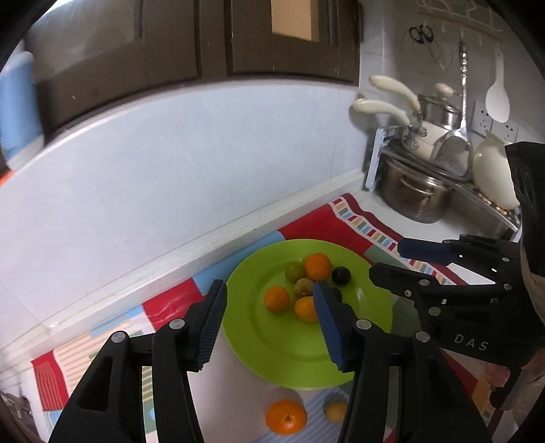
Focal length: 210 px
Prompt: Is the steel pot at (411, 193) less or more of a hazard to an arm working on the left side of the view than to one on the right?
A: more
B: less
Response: B: less

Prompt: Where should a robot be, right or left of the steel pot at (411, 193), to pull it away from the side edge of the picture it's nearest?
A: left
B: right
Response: A: left

